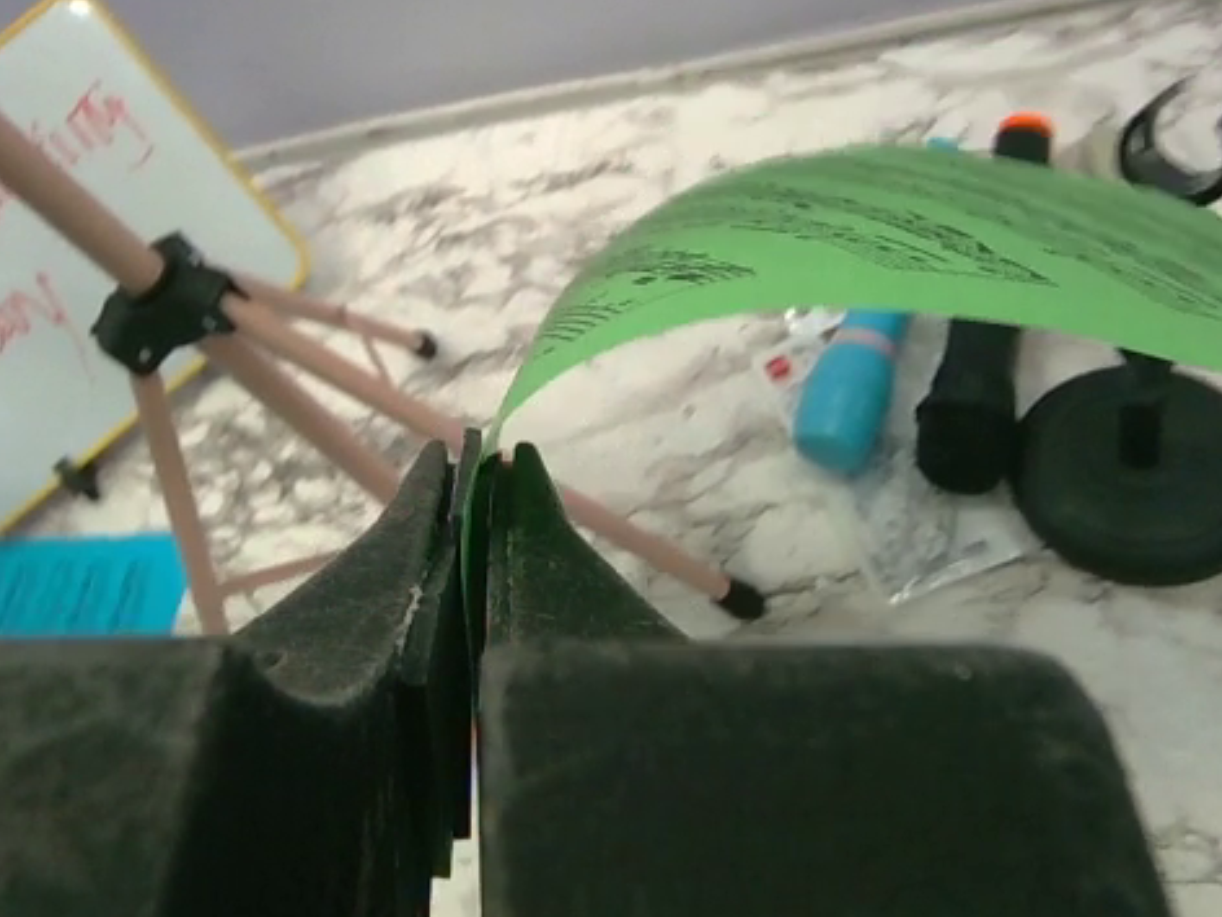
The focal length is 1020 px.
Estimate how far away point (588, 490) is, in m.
0.609
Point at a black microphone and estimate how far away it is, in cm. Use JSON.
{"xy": [969, 413], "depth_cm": 49.0}
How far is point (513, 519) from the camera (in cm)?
10.8
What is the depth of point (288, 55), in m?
0.888
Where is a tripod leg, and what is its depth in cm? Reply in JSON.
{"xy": [146, 387], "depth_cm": 41.3}
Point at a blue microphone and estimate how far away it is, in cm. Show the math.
Position in the image: (847, 387)
Edges: (811, 376), (888, 397)
Size in the image = sqrt((888 - 811)**2 + (397 - 376)**2) = 80 px
True size ~ 4.0 cm
Depth = focal length * true size / size in the image = 1020 * 4.0 / 80 = 51.0 cm
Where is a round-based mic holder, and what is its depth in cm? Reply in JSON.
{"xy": [1148, 480], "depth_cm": 46.5}
